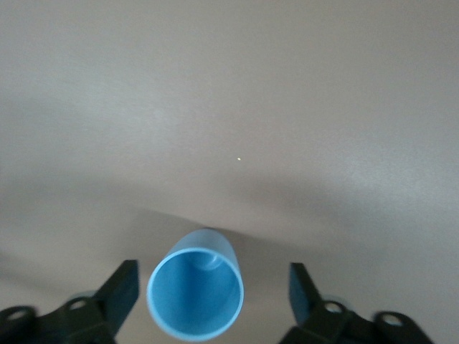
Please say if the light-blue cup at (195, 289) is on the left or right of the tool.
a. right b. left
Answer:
b
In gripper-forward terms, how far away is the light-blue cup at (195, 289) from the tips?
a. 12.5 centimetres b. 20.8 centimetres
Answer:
a
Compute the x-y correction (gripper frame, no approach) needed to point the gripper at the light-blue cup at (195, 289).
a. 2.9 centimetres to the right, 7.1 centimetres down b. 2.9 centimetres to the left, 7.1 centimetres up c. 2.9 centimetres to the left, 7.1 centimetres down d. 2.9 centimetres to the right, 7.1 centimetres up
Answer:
c
